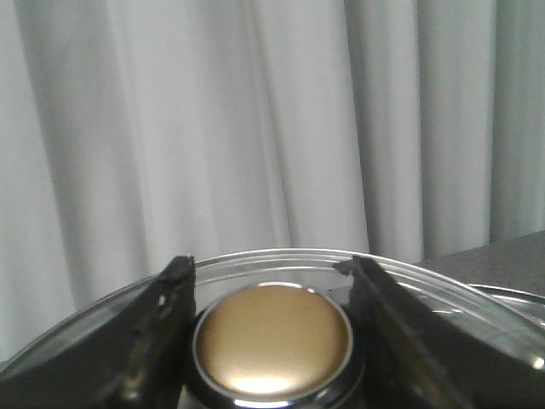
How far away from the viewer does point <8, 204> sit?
About 504 millimeters from the camera.
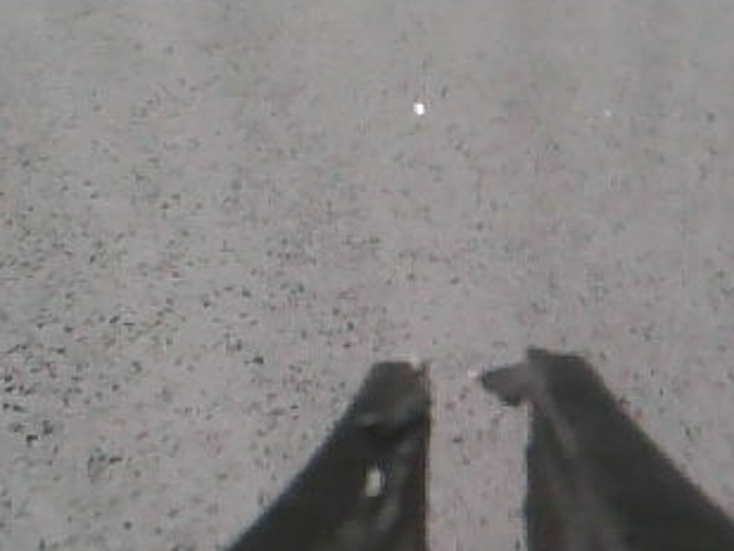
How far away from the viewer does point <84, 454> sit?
About 303 millimeters from the camera.
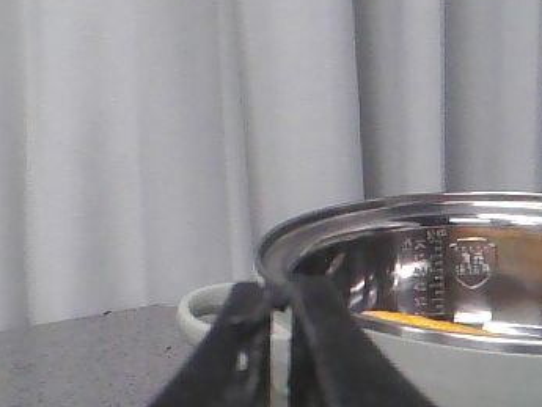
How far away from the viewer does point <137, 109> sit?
About 687 millimeters from the camera.
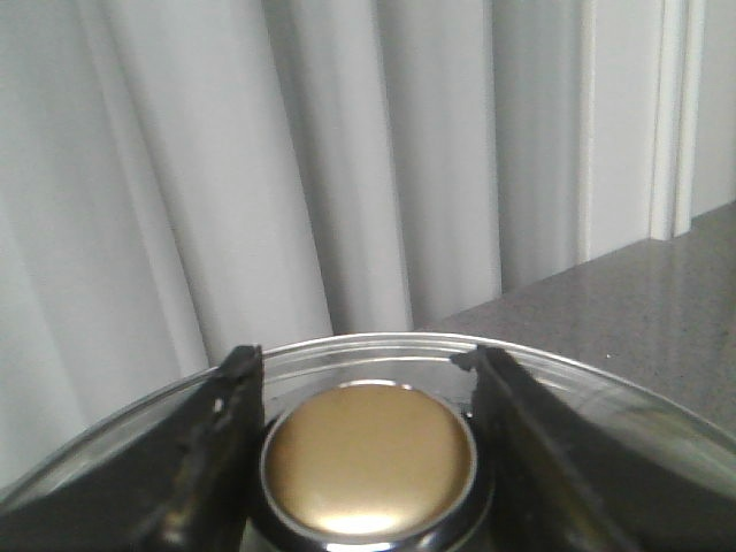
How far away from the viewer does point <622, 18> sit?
About 651 millimeters from the camera.
